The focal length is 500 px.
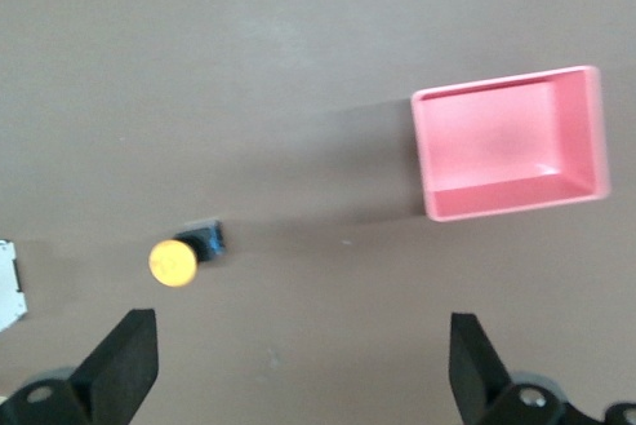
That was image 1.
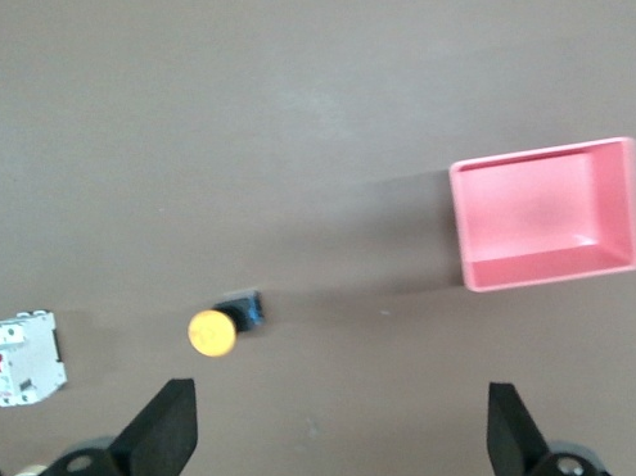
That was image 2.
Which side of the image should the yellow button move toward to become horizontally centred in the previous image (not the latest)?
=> right
